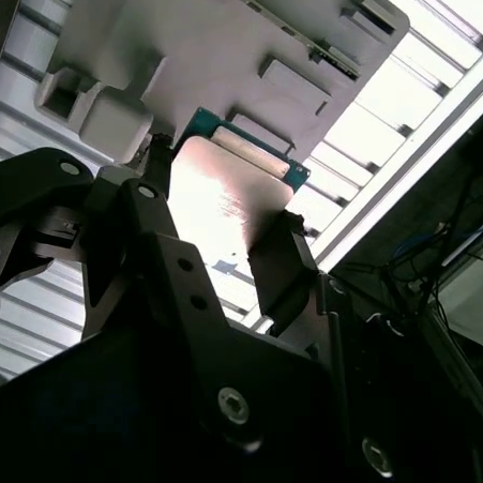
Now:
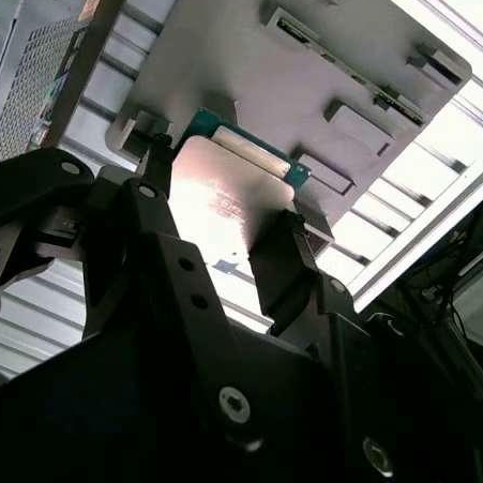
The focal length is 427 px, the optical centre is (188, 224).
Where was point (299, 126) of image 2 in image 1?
[233, 85]
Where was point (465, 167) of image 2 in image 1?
[412, 131]
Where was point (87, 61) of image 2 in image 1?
[4, 14]
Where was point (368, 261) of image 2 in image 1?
[319, 233]
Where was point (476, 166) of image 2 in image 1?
[422, 129]
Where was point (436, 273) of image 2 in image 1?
[421, 265]
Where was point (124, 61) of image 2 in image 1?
[46, 14]
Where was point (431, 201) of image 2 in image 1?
[378, 168]
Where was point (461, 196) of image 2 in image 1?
[409, 162]
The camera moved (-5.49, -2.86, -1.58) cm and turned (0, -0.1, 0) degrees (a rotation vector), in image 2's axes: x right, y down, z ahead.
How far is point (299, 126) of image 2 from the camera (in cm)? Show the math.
Same point in image 1: (233, 85)
Lens distortion: small
Corrected for the turn = (233, 85) rotated by (0, 0.1, 0) degrees = (234, 85)
Parallax in x = 234 - 299 = -65 px
Pixels from centre = 234 - 188 = 46 px
Depth = (focal length * move right - pixels from centre * move ahead) / parallax = (427 * (-5.49) - 46 * (-1.58)) / (-65) = (-2344.23 - (-72.68)) / (-65) = -2271.55 / (-65) = 34.9 cm
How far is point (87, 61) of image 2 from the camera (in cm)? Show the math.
Same point in image 1: (4, 14)
Lens distortion: small
Corrected for the turn = (4, 14) rotated by (0, 0.1, 0) degrees = (5, 14)
Parallax in x = 5 - 87 = -82 px
Pixels from centre = 5 - 188 = -183 px
Depth = (focal length * move right - pixels from centre * move ahead) / parallax = (427 * (-5.49) - (-183) * (-1.58)) / (-82) = (-2344.23 - 289.14) / (-82) = -2633.37 / (-82) = 32.1 cm
